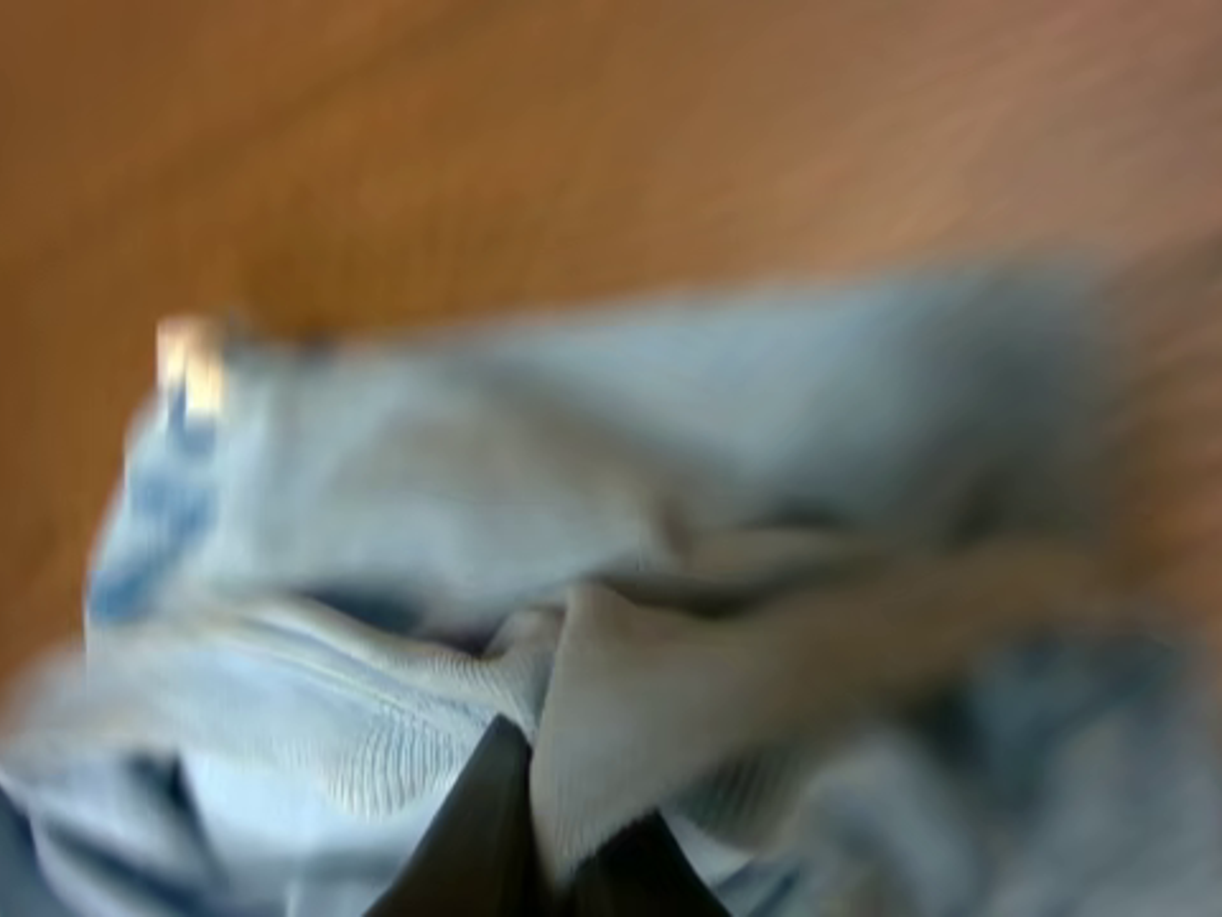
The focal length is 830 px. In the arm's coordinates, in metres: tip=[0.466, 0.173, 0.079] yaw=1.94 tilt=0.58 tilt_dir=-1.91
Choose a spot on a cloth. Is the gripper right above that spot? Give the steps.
Cloth: pixel (688, 531)
Going straight down, the gripper lands at: (692, 634)
Gap right in the picture ≈ -0.005 m
Gap up in the picture ≈ 0.016 m
Picture right, in the arm's axes = (cos(yaw), sin(yaw)) = (cos(1.94), sin(1.94)) = (-0.361, 0.933)
Picture up, in the arm's axes = (-sin(yaw), cos(yaw)) = (-0.933, -0.361)
Move = gap right × picture right + gap up × picture up = -0.005 × (-0.361, 0.933) + 0.016 × (-0.933, -0.361) = (-0.013, -0.010) m
Goal = tip + move = (0.466, 0.173) + (-0.013, -0.010) = (0.453, 0.163) m
Distance to move = √((-0.013)² + (-0.010)²) = 0.016 m
Lined up (within 0.02 m)? 0.016 < 0.02, so yes
